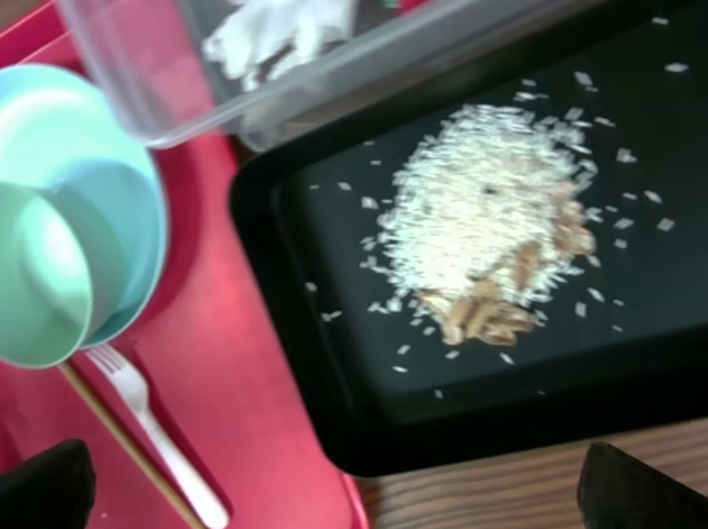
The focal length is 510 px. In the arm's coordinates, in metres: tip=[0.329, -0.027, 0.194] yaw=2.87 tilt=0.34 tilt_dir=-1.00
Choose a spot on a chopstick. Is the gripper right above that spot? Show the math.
Chopstick: pixel (88, 397)
Spot straight below the gripper: (429, 273)
Offset right in the picture ≈ -0.241 m
Offset up in the picture ≈ -0.107 m
Picture right, in the arm's axes = (cos(yaw), sin(yaw)) = (cos(2.87), sin(2.87)) = (-0.963, 0.268)
Picture up, in the arm's axes = (-sin(yaw), cos(yaw)) = (-0.268, -0.963)
Move = offset right × picture right + offset up × picture up = -0.241 × (-0.963, 0.268) + (-0.107) × (-0.268, -0.963) = (0.261, 0.038) m
New position = tip + move = (0.329, -0.027) + (0.261, 0.038) = (0.590, 0.011) m
Distance to move = √(0.261² + 0.038²) = 0.264 m
Lined up (within 0.02 m)? 0.264 ≥ 0.02, so no
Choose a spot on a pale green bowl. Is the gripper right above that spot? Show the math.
Pale green bowl: pixel (30, 255)
Spot straight below the gripper: (429, 273)
Offset right in the picture ≈ -0.281 m
Offset up in the picture ≈ -0.004 m
Picture right, in the arm's axes = (cos(yaw), sin(yaw)) = (cos(2.87), sin(2.87)) = (-0.963, 0.268)
Picture up, in the arm's axes = (-sin(yaw), cos(yaw)) = (-0.268, -0.963)
Move = offset right × picture right + offset up × picture up = -0.281 × (-0.963, 0.268) + (-0.004) × (-0.268, -0.963) = (0.272, -0.071) m
New position = tip + move = (0.329, -0.027) + (0.272, -0.071) = (0.601, -0.098) m
Distance to move = √(0.272² + (-0.071)²) = 0.281 m
Lined up (within 0.02 m)? 0.281 ≥ 0.02, so no
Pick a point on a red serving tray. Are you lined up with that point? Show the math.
Red serving tray: pixel (203, 348)
Spot straight below the gripper: (429, 273)
Offset right in the picture ≈ -0.147 m
Offset up in the picture ≈ -0.062 m
Picture right, in the arm's axes = (cos(yaw), sin(yaw)) = (cos(2.87), sin(2.87)) = (-0.963, 0.268)
Picture up, in the arm's axes = (-sin(yaw), cos(yaw)) = (-0.268, -0.963)
Move = offset right × picture right + offset up × picture up = -0.147 × (-0.963, 0.268) + (-0.062) × (-0.268, -0.963) = (0.158, 0.020) m
New position = tip + move = (0.329, -0.027) + (0.158, 0.020) = (0.487, -0.007) m
Distance to move = √(0.158² + 0.020²) = 0.159 m
Lined up (within 0.02 m)? 0.159 ≥ 0.02, so no
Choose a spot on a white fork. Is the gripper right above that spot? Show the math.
White fork: pixel (124, 375)
Spot straight below the gripper: (429, 273)
Offset right in the picture ≈ -0.209 m
Offset up in the picture ≈ -0.086 m
Picture right, in the arm's axes = (cos(yaw), sin(yaw)) = (cos(2.87), sin(2.87)) = (-0.963, 0.268)
Picture up, in the arm's axes = (-sin(yaw), cos(yaw)) = (-0.268, -0.963)
Move = offset right × picture right + offset up × picture up = -0.209 × (-0.963, 0.268) + (-0.086) × (-0.268, -0.963) = (0.224, 0.027) m
New position = tip + move = (0.329, -0.027) + (0.224, 0.027) = (0.553, 0.000) m
Distance to move = √(0.224² + 0.027²) = 0.226 m
Lined up (within 0.02 m)? 0.226 ≥ 0.02, so no
